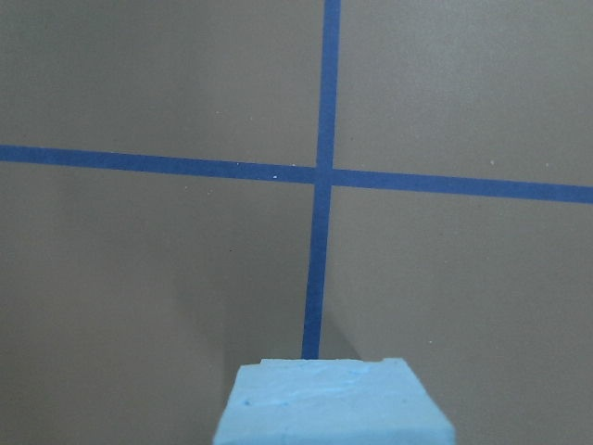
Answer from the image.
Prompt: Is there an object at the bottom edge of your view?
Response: Yes, there is.

Prompt: How far do you reckon the spot located at column 334, row 404 is from the spot at pixel column 107, row 400? In meters, please.
Response: 0.161

Prompt: Estimate the real-world distance between the spot at pixel column 515, row 135 and the spot at pixel column 401, row 201. In meters, please.
Response: 0.078

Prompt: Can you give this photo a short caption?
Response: Two straight stripes cross on a plain grey surface.

Prompt: nearer the camera? the spot located at column 334, row 404 or the spot at pixel column 340, row 61
Response: spot located at column 334, row 404

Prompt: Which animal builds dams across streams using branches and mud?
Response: Beavers build dams across streams using branches and mud.

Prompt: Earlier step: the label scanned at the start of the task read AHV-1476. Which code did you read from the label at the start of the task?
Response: The label read AHV-1476.

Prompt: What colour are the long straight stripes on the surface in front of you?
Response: Dark blue

